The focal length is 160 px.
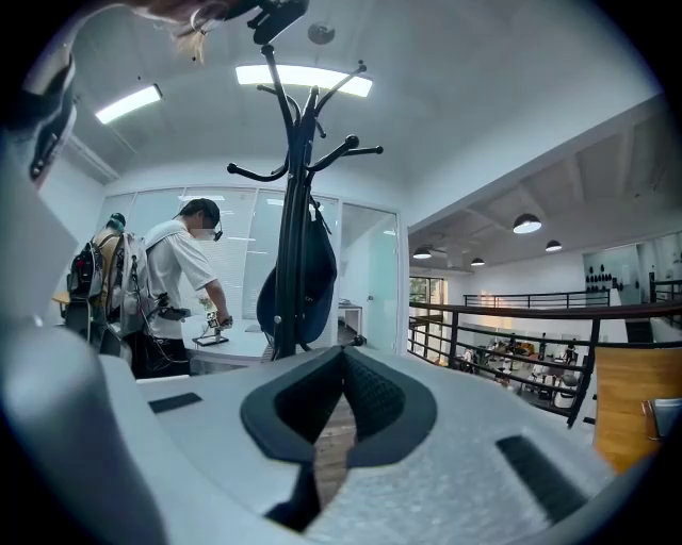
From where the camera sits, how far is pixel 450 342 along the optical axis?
1.553 metres

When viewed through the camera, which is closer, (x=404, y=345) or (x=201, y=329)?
(x=201, y=329)

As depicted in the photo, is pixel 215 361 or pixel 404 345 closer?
pixel 215 361

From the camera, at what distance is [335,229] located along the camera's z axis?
206.3 centimetres

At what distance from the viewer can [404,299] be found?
7.195 ft

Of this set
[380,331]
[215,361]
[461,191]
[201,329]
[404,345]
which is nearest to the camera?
[215,361]

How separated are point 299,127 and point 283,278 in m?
0.318

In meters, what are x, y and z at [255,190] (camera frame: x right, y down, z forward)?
(-1.168, -1.063, 1.844)

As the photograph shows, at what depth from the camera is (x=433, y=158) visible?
183.1 centimetres

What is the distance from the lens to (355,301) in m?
2.928

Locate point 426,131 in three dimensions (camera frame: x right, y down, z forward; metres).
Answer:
(1.250, -2.090, 1.807)

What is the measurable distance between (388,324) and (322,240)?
237.2 centimetres

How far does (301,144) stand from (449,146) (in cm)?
232.7

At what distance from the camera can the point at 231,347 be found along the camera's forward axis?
83.6 centimetres

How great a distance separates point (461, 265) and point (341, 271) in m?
4.026

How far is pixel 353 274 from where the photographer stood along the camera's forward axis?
279.3cm

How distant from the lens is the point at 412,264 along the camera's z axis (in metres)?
4.369

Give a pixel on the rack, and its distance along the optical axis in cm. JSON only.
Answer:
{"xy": [290, 214], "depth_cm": 26.3}
